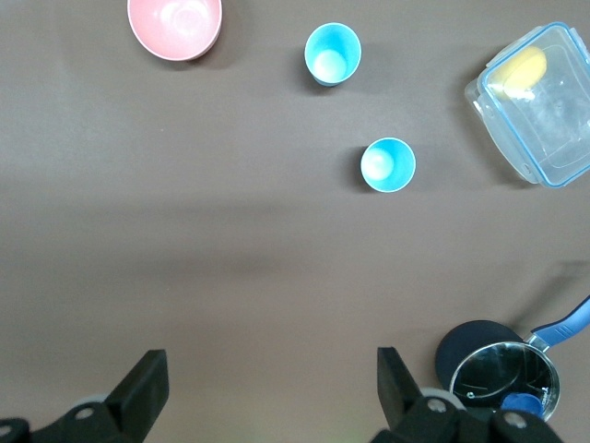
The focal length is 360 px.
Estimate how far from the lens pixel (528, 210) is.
Approximately 58.7 centimeters.

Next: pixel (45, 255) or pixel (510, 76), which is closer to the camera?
Pixel (510, 76).

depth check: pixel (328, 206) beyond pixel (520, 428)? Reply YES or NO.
YES.

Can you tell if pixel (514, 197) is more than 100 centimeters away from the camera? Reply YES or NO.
NO.

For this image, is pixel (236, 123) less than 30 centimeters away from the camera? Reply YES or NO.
NO.

